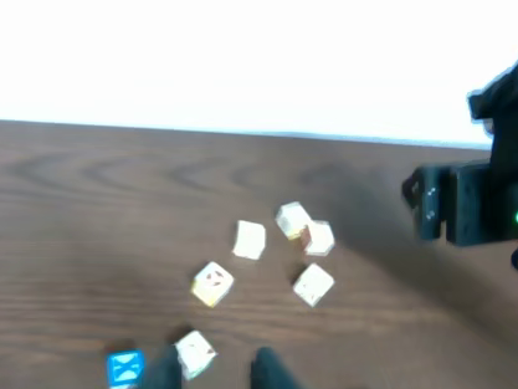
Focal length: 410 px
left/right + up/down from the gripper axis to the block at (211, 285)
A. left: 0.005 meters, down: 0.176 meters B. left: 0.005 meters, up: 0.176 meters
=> A.
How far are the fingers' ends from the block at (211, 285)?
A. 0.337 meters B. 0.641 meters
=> A.
